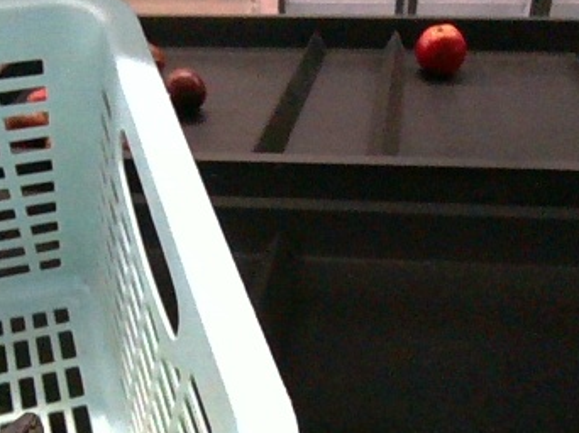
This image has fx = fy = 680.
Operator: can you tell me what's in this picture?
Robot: a pale blue-green plastic basket with slotted sides stands in front of dark, mostly empty shelves with a few red, round fruits on them.
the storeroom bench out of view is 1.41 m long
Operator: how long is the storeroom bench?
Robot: the storeroom bench is 1.41 m long.
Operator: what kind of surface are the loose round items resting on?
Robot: a dark shelf with raised dividers
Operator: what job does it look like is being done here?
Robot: probably picking fruit into a container
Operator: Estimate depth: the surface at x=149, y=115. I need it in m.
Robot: Approximately 0.283 meters.
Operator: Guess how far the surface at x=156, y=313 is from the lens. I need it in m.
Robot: Approximately 0.276 meters.
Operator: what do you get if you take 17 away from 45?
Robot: 45 minus 17 is 28.
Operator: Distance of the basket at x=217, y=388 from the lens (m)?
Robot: Approximately 0.208 meters.
